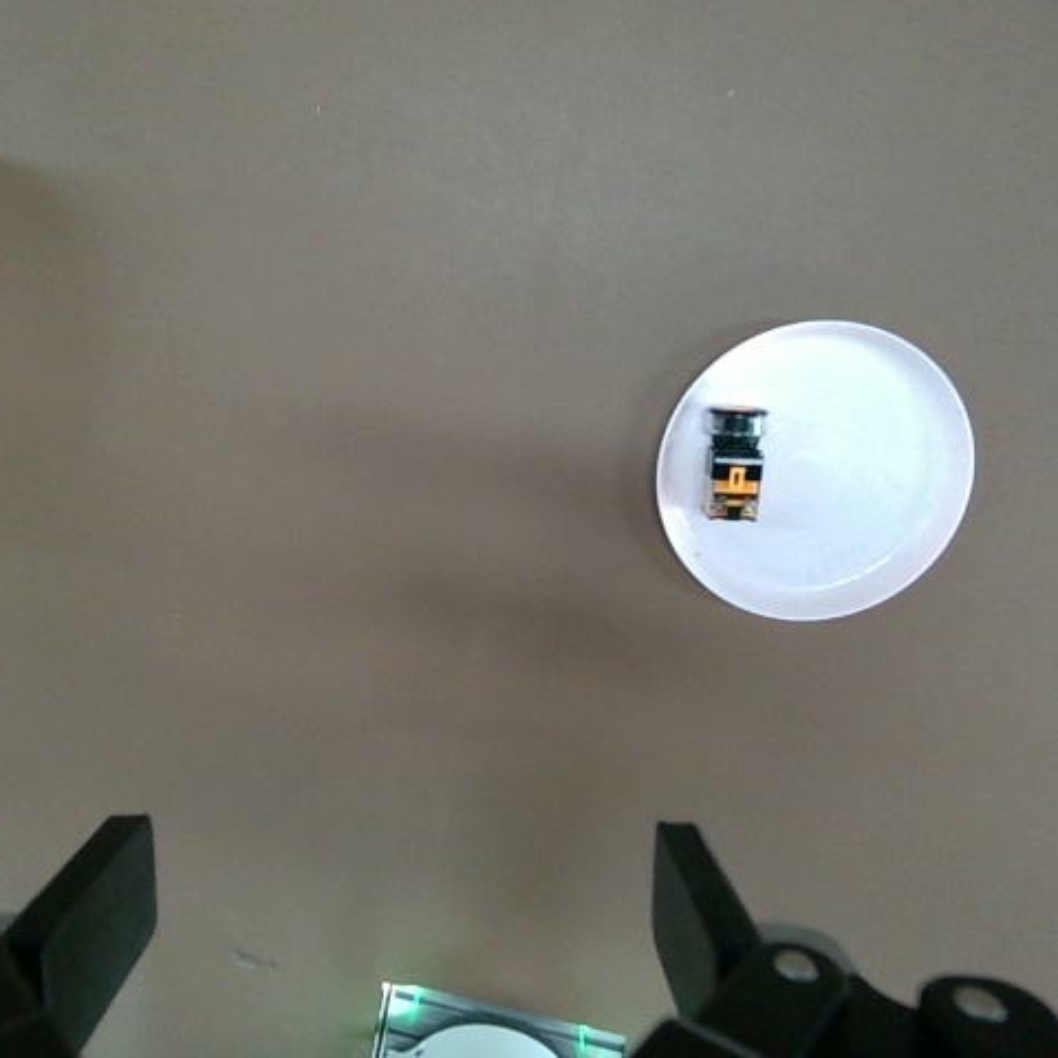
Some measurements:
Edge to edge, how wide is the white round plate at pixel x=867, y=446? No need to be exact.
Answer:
I'd say 18 centimetres.
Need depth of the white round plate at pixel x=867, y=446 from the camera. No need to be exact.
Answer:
The camera is 51 centimetres from the white round plate at pixel x=867, y=446.
